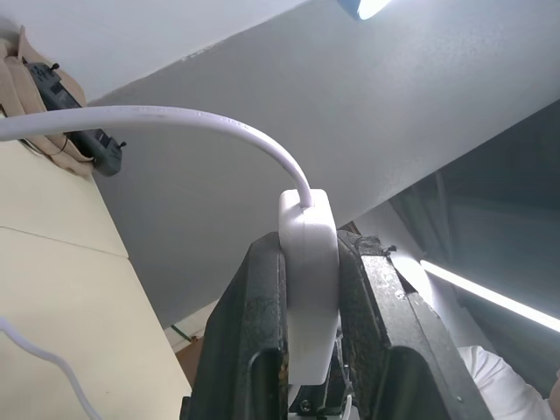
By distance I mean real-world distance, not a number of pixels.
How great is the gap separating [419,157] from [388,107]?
7.99 inches

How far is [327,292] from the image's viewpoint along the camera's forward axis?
90 mm

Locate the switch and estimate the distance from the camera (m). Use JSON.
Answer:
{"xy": [307, 279], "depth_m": 0.088}

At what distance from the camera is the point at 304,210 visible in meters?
0.09

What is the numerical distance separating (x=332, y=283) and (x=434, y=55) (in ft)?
3.48

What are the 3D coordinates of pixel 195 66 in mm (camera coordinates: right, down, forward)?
(-197, -339, 799)

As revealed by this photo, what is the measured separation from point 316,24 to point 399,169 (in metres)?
0.47

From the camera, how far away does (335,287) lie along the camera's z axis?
89mm

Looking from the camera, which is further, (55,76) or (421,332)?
(55,76)

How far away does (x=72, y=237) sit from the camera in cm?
46.2

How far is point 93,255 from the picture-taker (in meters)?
0.49

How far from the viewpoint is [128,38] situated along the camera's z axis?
674mm

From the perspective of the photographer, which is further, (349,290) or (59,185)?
(59,185)

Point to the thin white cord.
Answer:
(175, 118)

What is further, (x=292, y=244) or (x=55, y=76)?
(x=55, y=76)

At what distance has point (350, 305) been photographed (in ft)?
0.25

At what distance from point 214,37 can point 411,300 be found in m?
0.86

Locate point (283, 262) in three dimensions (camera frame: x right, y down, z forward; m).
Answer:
(0.001, 0.012, 0.079)

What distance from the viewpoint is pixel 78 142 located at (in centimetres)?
59.2
